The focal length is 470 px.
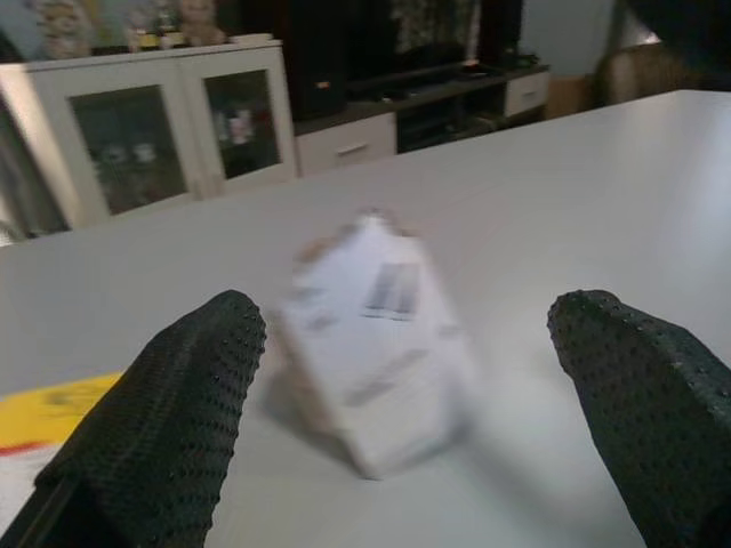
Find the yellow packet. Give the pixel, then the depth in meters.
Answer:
(51, 412), 0.210 meters

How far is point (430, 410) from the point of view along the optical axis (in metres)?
0.23

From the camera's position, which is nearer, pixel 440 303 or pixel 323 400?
pixel 323 400

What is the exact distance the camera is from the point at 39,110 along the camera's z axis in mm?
910

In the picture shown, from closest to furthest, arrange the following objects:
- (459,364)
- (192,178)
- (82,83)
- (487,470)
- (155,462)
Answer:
(155,462) → (487,470) → (459,364) → (82,83) → (192,178)

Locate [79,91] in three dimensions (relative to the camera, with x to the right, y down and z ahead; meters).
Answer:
(-0.587, -0.367, 0.937)

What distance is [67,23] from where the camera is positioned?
1041 millimetres

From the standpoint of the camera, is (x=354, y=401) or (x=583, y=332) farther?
(x=354, y=401)

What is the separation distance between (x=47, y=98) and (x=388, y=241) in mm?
964

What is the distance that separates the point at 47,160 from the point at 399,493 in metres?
1.14

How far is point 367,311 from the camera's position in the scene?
23.6 cm

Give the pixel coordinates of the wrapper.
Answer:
(371, 344)

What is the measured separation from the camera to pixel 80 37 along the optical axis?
3.517ft

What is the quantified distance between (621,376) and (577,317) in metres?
0.02

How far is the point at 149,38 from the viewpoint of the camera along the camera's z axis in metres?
1.18

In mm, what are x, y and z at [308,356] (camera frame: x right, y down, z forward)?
(-29, 40, 224)

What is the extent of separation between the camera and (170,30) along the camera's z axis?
48.59 inches

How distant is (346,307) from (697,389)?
0.18 m

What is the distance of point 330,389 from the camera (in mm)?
224
